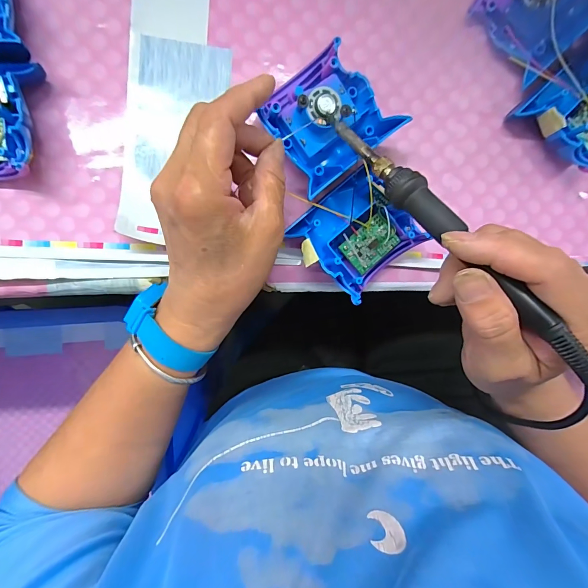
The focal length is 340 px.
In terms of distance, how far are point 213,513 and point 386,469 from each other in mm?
110

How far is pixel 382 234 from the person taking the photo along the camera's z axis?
0.894 ft

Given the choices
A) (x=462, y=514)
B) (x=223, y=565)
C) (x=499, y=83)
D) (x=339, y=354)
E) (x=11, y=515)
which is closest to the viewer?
(x=223, y=565)

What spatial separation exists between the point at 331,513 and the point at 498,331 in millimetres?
135

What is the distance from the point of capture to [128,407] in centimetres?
23.3

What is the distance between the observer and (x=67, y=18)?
25.7 centimetres

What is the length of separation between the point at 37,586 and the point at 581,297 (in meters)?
0.310

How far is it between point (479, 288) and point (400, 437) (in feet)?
0.436

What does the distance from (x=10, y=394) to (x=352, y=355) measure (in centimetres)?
71.3

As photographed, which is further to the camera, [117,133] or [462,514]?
[117,133]

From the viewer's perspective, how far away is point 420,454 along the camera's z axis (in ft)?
0.758

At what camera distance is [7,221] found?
259 mm

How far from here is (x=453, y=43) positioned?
285 millimetres

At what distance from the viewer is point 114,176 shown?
26.5cm

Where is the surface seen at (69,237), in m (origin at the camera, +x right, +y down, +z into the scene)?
(-0.175, -0.044, 0.264)

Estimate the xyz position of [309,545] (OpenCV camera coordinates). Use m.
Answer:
(0.008, 0.129, 0.174)

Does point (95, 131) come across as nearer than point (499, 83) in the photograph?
Yes

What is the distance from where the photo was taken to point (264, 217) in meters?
0.207

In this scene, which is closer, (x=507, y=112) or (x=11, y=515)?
(x=11, y=515)

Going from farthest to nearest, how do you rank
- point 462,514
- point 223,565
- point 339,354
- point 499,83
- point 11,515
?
point 339,354 → point 499,83 → point 11,515 → point 462,514 → point 223,565

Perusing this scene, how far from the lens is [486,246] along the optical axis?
16.3cm

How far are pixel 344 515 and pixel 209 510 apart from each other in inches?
3.03

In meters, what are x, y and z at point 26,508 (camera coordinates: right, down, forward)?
(-0.188, 0.151, 0.237)
